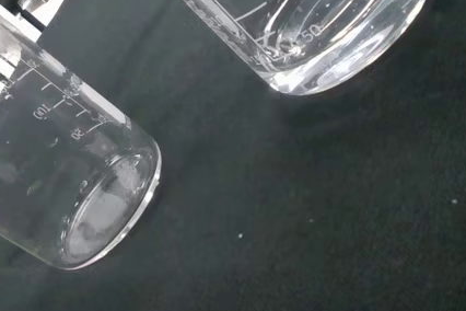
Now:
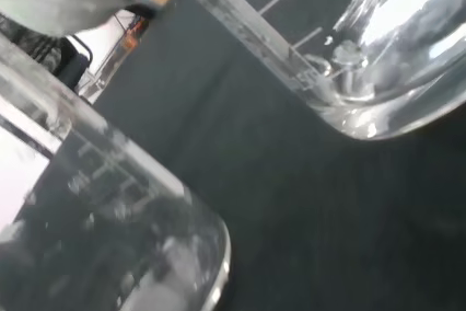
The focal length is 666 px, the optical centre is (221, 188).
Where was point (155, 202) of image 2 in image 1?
[104, 128]
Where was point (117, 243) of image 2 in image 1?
[75, 158]
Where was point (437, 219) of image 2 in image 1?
[293, 142]
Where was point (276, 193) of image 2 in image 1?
[195, 121]
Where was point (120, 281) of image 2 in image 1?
[78, 187]
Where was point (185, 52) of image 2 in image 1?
out of view
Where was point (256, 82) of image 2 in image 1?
[186, 26]
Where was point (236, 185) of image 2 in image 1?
[167, 114]
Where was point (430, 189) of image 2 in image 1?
[293, 122]
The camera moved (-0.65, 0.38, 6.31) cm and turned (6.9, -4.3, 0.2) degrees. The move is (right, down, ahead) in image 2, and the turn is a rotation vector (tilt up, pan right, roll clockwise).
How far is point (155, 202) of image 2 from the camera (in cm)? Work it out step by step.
Match in image 1: (104, 128)
Lens distortion: small
Without the rotation = (104, 128) rotated by (-6.9, 4.3, -0.2) degrees = (155, 209)
Disparity in y = 209 - 202 = 7 px, too small to triangulate
Estimated depth: about 17.7 cm
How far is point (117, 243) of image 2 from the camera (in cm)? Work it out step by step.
Match in image 1: (75, 158)
Lens distortion: small
Without the rotation = (75, 158) rotated by (-6.9, 4.3, -0.2) degrees = (127, 239)
Disparity in x = 127 - 117 = 10 px
Pixels from centre = 127 - 221 = -94 px
Depth = (focal length * move right - pixels from centre * move ahead) / disparity = (666 * (-0.65) - (-94) * 6.31) / 10 = (-432.9 - (-593.14)) / 10 = 160.24 / 10 = 16.0 cm
